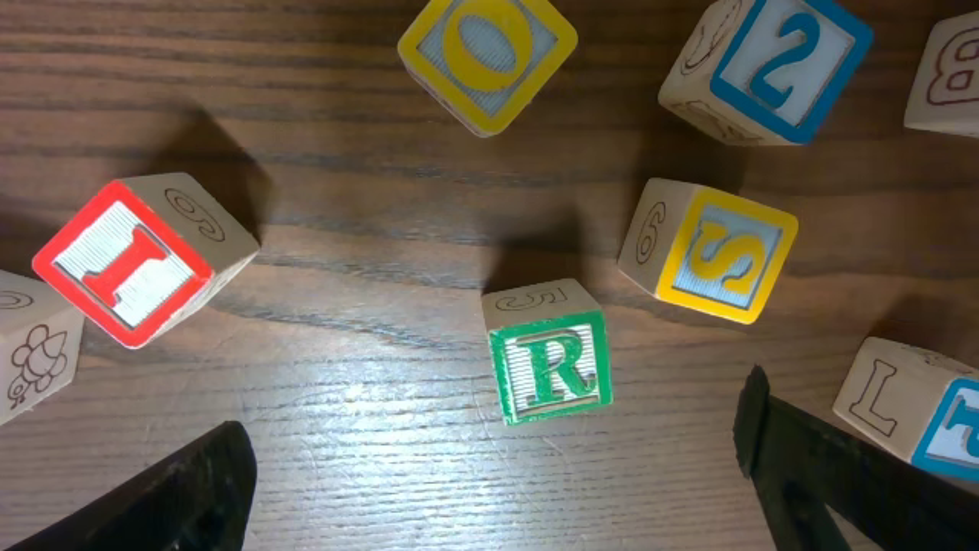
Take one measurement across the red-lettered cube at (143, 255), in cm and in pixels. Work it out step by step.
True size ≈ 4.0 cm
Opposite edges: (86, 313), (206, 193)
Apparent size = √((206 − 86)² + (313 − 193)²) = 170 px
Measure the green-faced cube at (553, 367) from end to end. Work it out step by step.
True size ≈ 3.7 cm
Opposite edges: (538, 286), (562, 415)
Apparent size = √((562 − 538)² + (415 − 286)²) = 131 px
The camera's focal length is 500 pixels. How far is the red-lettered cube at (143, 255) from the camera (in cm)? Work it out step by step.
Depth = focal length × true size / apparent size = 500 × 4.0 / 170 = 11.8 cm
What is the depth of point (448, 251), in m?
0.149
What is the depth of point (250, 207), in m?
0.141
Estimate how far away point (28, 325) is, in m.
0.125
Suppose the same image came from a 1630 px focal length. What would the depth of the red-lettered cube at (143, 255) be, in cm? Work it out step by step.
Depth = focal length × true size / apparent size = 1630 × 4.0 / 170 = 38.4 cm
